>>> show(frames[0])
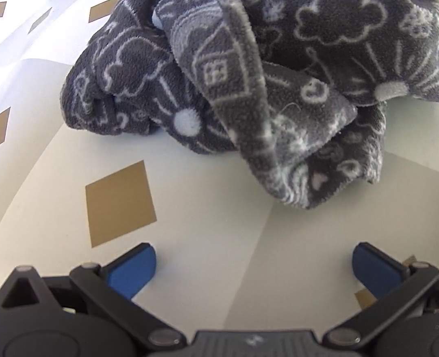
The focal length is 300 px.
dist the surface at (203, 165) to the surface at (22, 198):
141 millimetres
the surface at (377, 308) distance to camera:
66 millimetres
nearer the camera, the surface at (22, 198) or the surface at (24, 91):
the surface at (22, 198)
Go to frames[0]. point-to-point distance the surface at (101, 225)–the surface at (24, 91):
190 millimetres
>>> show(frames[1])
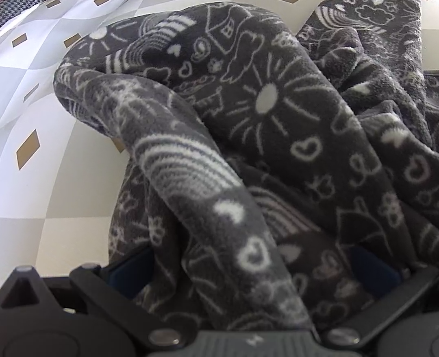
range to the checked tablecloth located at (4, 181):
338 millimetres
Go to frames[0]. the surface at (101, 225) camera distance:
174 millimetres
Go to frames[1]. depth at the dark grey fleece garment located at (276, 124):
134 millimetres
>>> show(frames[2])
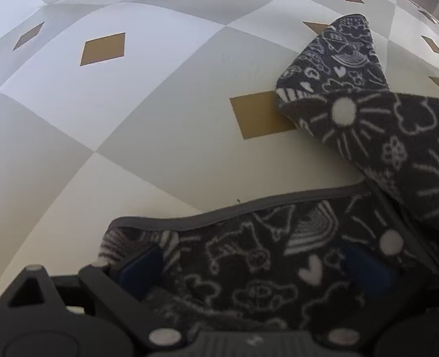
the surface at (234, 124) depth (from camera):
225 millimetres
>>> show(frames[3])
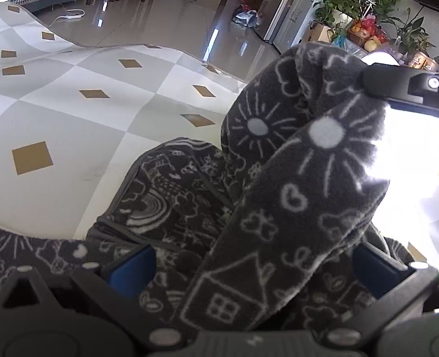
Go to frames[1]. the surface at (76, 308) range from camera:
88 millimetres
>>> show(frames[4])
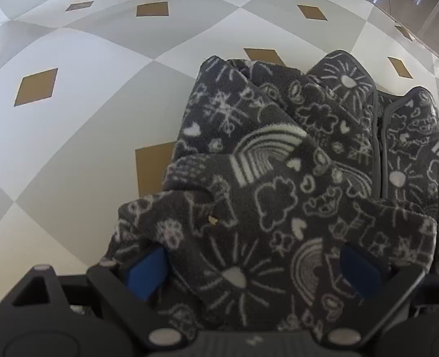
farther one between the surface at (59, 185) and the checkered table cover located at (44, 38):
the checkered table cover located at (44, 38)
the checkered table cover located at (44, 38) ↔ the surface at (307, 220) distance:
353 millimetres
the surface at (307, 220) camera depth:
196 millimetres
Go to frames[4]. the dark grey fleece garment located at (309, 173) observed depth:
209 millimetres
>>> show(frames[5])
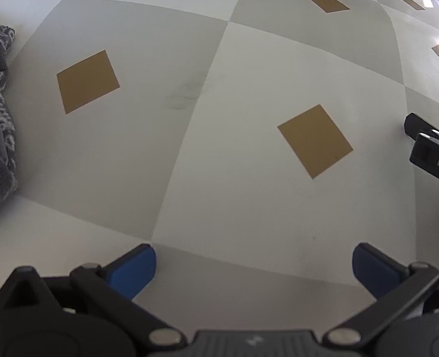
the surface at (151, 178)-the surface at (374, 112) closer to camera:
the surface at (151, 178)
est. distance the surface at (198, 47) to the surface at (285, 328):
204 millimetres
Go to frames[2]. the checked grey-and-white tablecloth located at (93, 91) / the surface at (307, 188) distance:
189 millimetres
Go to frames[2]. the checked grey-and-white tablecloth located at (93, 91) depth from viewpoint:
235 millimetres
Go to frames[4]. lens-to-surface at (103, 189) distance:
214 millimetres
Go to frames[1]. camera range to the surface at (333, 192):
123 millimetres
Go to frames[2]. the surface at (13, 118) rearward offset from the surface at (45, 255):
56 millimetres
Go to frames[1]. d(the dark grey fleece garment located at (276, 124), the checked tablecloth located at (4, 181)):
382 millimetres
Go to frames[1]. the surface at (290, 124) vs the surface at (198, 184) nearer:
the surface at (198, 184)
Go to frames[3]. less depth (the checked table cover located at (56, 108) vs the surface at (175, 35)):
the checked table cover located at (56, 108)
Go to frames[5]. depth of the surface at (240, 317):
150 millimetres
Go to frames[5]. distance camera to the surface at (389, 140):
208 millimetres
